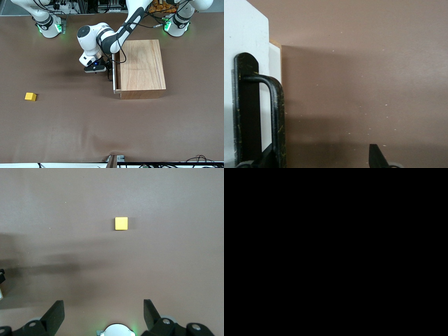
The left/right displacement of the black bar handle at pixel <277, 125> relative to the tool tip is 37 millimetres to the left.
